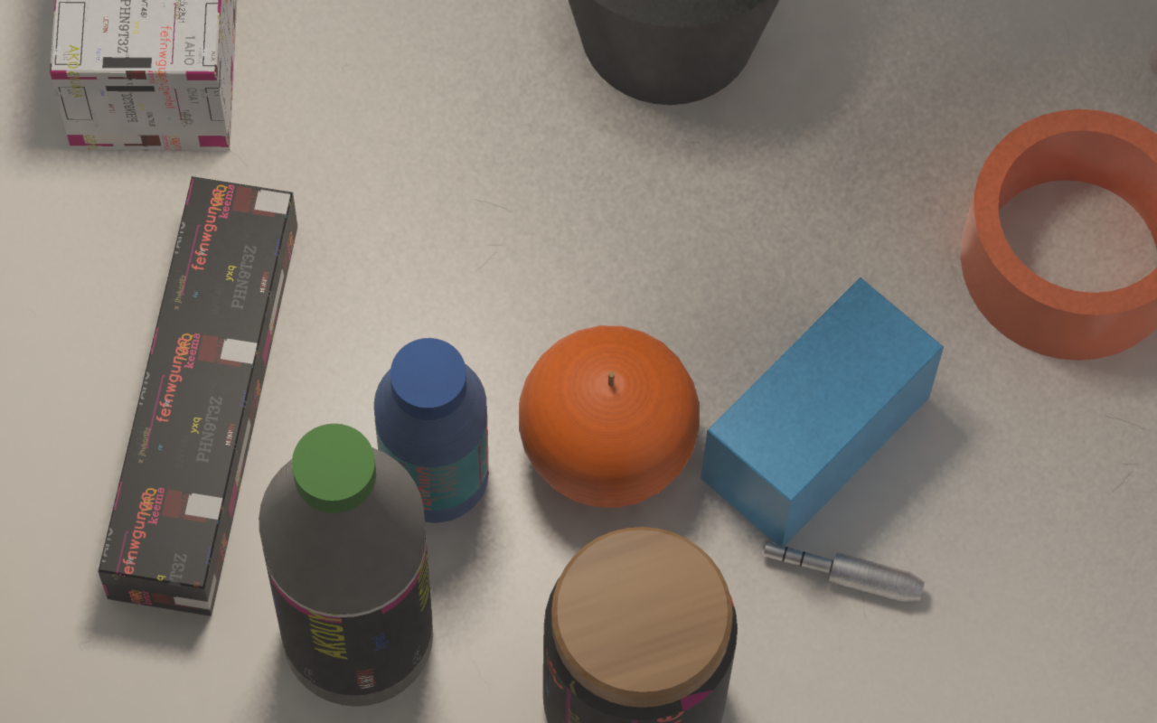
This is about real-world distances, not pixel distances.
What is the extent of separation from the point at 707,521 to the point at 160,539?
229 millimetres

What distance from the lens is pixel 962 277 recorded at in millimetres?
1465

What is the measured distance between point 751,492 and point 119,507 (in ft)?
0.851

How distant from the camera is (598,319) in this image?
145.5cm

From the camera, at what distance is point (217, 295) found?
1.417 meters

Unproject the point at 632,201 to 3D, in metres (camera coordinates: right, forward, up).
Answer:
(0.024, 1.477, 0.070)

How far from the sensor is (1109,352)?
4.751ft

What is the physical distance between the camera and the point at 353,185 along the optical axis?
4.850 ft

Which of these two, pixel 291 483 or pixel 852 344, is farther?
pixel 852 344

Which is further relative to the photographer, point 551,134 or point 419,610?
point 551,134

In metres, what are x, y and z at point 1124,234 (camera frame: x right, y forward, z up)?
(0.239, 1.474, 0.056)

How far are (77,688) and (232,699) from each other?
64mm

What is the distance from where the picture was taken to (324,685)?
1366 millimetres

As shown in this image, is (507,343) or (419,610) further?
(507,343)

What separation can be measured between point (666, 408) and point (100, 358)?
9.94 inches

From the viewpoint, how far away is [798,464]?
1.369m

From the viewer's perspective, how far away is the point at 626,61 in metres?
1.453

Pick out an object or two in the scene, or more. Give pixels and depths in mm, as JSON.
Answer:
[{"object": "jar", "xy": [638, 633], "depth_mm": 1281}, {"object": "box", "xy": [199, 398], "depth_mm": 1399}]
